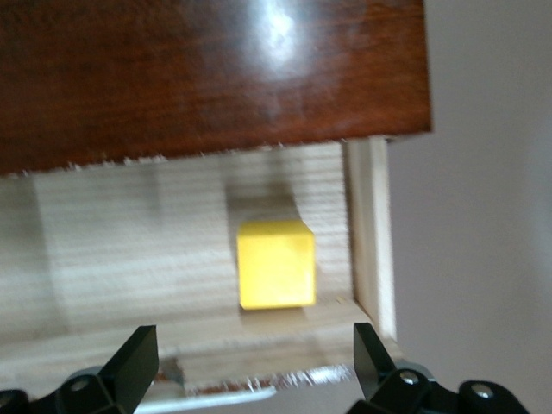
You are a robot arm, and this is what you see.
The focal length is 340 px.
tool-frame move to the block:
right: 11 millimeters, up: 17 millimeters, forward: 51 millimeters
